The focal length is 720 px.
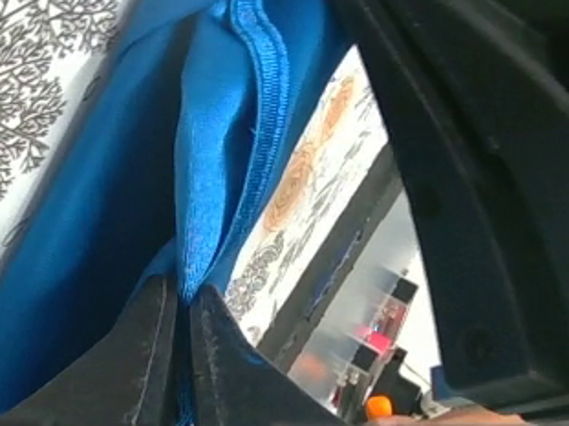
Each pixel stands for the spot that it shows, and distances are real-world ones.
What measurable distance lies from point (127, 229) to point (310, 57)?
0.184ft

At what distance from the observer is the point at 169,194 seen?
0.550ft

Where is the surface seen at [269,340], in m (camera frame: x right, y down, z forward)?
(-0.009, 0.072, 0.409)

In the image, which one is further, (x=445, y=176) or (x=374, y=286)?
(x=374, y=286)

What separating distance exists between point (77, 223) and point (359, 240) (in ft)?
1.225

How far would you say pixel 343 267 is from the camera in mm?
511

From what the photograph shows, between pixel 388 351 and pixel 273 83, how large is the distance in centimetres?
93.9

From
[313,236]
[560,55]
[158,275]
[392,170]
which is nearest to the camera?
[158,275]

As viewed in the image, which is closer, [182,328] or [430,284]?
[182,328]

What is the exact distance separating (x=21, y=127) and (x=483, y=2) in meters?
0.097

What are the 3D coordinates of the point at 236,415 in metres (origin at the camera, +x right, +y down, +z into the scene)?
(-0.005, 0.022, 0.078)

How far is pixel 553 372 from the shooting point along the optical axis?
144 mm

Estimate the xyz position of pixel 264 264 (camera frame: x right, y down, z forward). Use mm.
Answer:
(-9, 23, 319)

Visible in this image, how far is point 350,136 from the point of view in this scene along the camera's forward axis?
1.160 feet

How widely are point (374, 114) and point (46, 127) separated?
262 millimetres

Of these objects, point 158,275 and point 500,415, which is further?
point 500,415

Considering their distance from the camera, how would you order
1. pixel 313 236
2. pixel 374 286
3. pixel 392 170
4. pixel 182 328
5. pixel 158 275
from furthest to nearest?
pixel 374 286, pixel 392 170, pixel 313 236, pixel 158 275, pixel 182 328

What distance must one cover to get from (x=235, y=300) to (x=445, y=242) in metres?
0.162

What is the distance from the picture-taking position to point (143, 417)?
3.00 inches

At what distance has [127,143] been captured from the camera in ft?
0.489

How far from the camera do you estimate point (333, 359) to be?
0.735 metres

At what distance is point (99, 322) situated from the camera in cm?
16.7

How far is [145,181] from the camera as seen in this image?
16.0 cm
